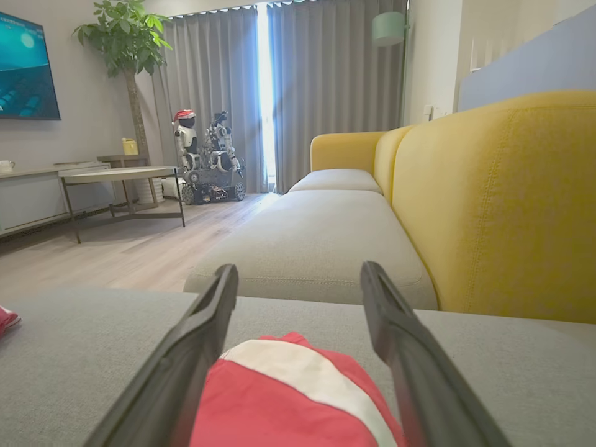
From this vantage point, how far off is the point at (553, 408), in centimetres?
Estimated at 24.7 centimetres.

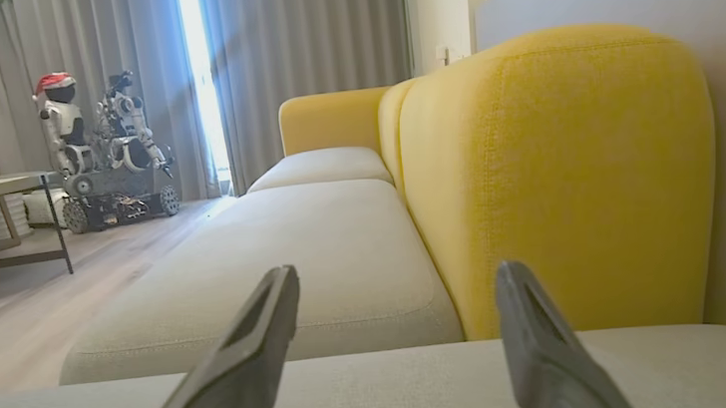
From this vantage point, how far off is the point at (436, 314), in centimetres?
Estimated at 68.8 centimetres.

